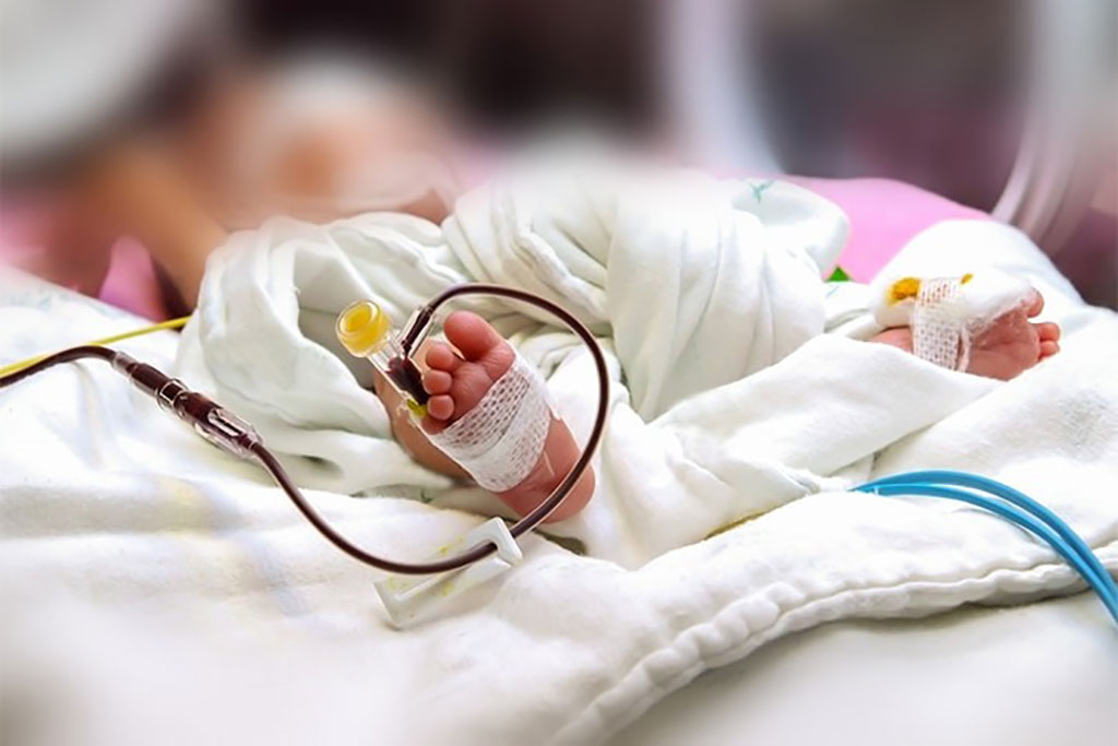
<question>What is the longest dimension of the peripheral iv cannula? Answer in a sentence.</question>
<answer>A ruler laid along the peripheral iv cannula would read about 3.6 cm.</answer>
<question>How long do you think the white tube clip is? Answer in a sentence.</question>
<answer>In real life, the white tube clip is about 4.1 cm long.</answer>
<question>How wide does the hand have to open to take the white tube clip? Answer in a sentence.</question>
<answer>The breadth of the white tube clip is about 1.3 cm.</answer>
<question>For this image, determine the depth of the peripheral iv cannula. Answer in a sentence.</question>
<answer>Relative to the camera, the peripheral iv cannula sits at a depth of 42.2 cm.</answer>
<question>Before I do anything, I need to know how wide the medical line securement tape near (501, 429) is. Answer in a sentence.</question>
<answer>Width-wise, the medical line securement tape near (501, 429) comes in at 2.4 cm.</answer>
